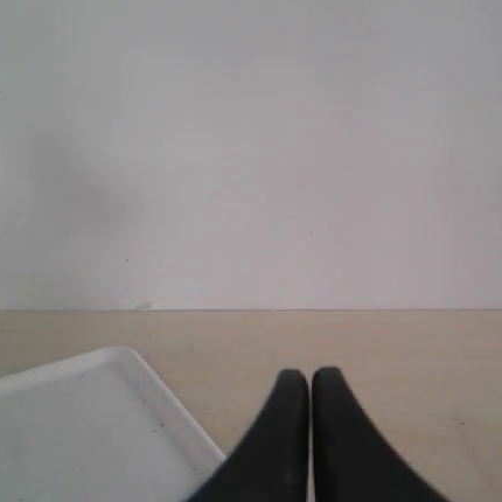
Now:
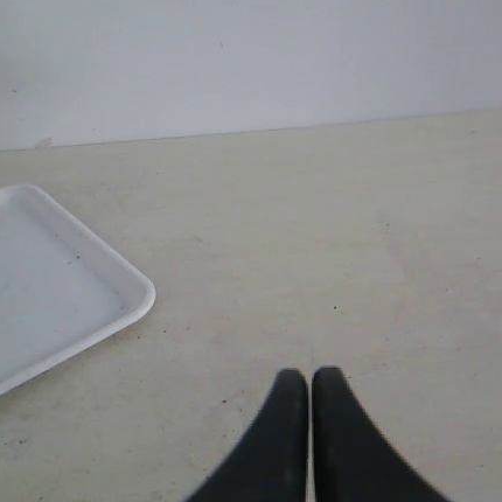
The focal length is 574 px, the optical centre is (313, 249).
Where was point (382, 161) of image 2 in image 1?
[456, 353]
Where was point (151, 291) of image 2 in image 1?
hidden
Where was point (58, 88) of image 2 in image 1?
[166, 260]
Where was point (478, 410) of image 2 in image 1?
out of view
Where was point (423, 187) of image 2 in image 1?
[498, 385]
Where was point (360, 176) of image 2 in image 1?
[434, 367]
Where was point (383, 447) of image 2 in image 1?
on the gripper
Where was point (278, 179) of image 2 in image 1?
[354, 361]
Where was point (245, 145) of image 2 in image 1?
[324, 323]
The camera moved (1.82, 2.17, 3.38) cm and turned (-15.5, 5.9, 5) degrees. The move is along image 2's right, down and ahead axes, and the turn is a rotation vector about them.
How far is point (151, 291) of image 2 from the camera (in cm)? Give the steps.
Match in image 1: hidden, so can't triangulate
Depth ≈ 42.3 cm
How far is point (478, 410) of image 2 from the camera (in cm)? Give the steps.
Match in image 1: out of view, so can't triangulate
Depth ≈ 33.8 cm
